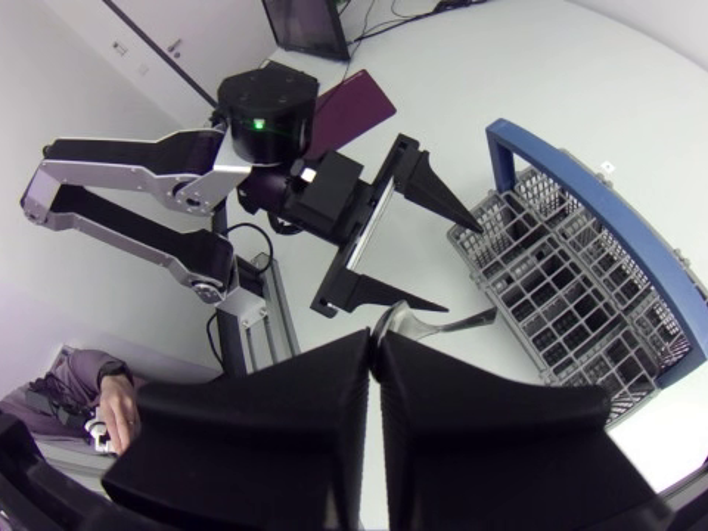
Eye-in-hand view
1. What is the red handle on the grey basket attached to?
The handle is blue, not red; it's attached to the basket.
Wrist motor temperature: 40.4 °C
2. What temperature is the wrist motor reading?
40.4 °C
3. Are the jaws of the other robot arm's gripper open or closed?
Open
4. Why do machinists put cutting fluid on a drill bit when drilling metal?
It cools and lubricates the bit, so it cuts more cleanly and lasts longer.
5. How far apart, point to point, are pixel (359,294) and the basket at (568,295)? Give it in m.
0.163
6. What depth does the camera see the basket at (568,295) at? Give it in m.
0.218
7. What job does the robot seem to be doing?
Putting cutlery into a basket
